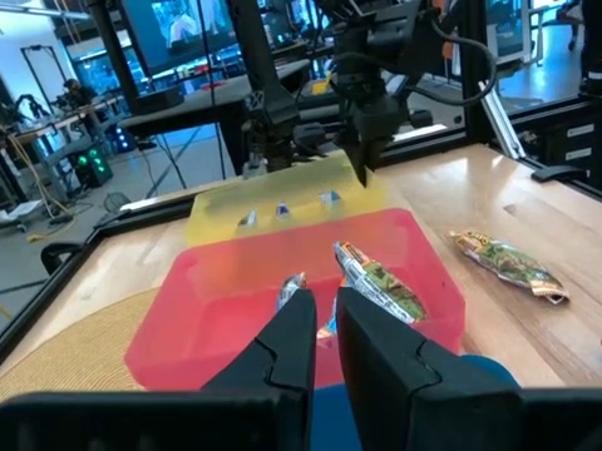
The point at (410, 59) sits 17.4 inches from the camera.
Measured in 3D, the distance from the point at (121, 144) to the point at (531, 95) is 190.8 inches.
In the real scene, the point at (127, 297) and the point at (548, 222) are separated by 20.8 inches, point to point.
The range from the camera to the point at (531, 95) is 120.8 inches.
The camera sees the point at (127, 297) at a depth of 21.2 inches.
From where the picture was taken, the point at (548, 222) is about 18.4 inches away.
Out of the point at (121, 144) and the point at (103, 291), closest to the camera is the point at (103, 291).
